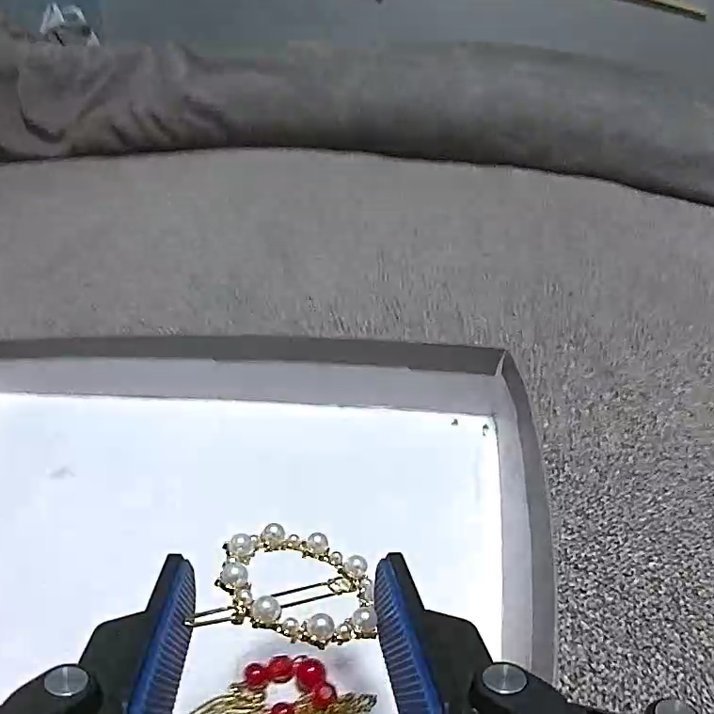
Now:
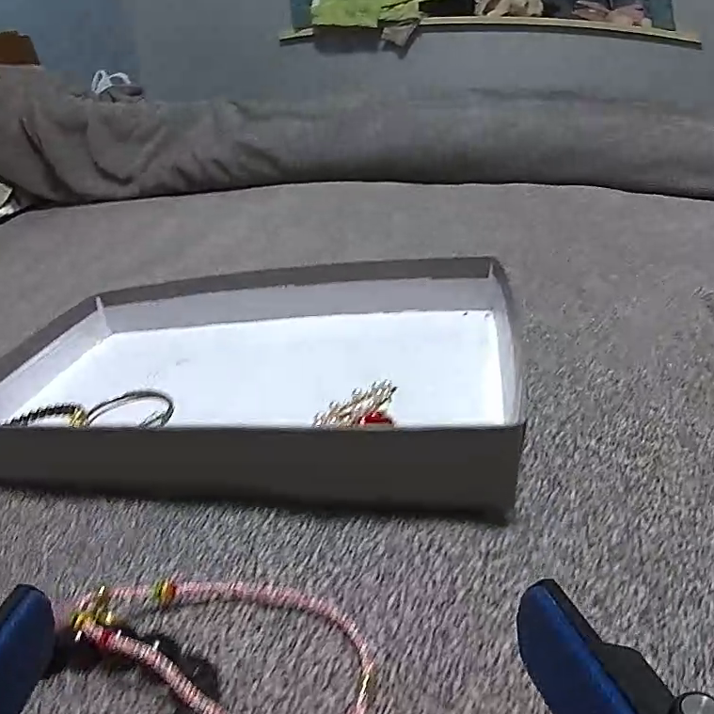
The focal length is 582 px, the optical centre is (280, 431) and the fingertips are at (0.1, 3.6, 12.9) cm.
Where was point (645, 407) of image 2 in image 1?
[691, 630]
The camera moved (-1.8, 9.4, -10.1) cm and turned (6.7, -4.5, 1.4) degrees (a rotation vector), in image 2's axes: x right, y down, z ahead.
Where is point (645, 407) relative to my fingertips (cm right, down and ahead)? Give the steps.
Same point in image 1: (691, 630)
Lens distortion: too large to triangulate
Estimated depth: about 23.4 cm
Right of the camera: about 17.2 cm
Down from the camera: about -1.1 cm
From the fingertips = (right, down, depth) - fingertips = (17.2, -1.1, 23.4) - (0.1, 3.6, 12.9) = (17.1, -4.7, 10.5) cm
Between the fingers? no
